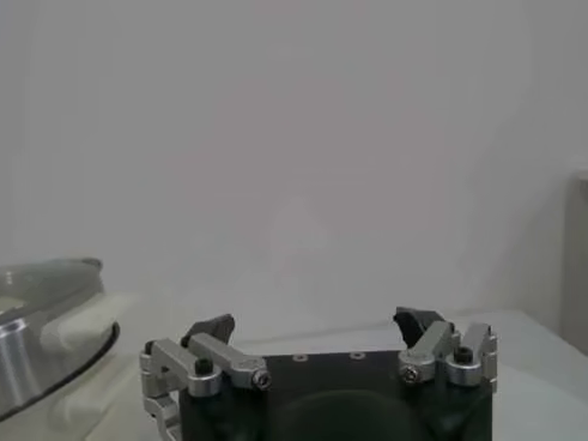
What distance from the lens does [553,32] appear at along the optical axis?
24.29 inches

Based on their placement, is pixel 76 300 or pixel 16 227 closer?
pixel 76 300

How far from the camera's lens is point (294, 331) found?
697 millimetres

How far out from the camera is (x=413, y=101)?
633 mm

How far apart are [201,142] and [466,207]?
0.453 metres

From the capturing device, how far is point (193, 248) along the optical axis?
0.672 m

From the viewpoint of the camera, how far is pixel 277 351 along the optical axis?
2.104 feet

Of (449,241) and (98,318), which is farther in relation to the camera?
(449,241)

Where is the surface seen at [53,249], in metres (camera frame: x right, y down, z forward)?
(-0.414, 0.051, 0.673)

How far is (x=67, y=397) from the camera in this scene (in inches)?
12.61

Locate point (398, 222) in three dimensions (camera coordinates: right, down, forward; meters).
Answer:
(0.176, 0.003, 0.666)

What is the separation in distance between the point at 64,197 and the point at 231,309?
1.115 ft

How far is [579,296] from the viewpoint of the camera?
2.277ft

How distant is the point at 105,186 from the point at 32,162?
125 mm

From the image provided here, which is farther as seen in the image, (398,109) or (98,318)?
(398,109)

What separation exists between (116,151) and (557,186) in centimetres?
73.7

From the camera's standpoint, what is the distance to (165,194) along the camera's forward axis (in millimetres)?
657

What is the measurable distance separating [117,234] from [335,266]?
375 mm

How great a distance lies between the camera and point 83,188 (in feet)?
2.149

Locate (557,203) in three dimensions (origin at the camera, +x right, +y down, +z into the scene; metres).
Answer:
(0.448, -0.029, 0.665)

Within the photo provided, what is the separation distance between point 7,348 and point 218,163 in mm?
415
